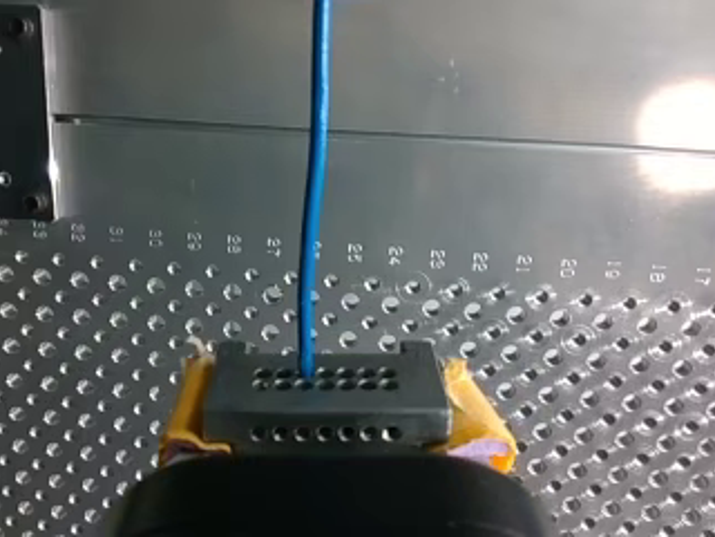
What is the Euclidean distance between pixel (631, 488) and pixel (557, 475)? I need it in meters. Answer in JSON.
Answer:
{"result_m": 0.039}
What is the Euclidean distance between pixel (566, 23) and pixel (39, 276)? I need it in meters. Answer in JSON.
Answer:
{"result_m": 0.280}
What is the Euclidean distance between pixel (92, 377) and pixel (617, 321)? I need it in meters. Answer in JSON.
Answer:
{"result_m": 0.268}
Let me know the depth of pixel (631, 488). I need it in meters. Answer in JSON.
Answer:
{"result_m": 0.354}
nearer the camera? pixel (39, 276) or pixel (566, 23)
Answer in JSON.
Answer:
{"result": "pixel (566, 23)"}
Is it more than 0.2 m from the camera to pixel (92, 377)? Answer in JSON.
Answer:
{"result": true}
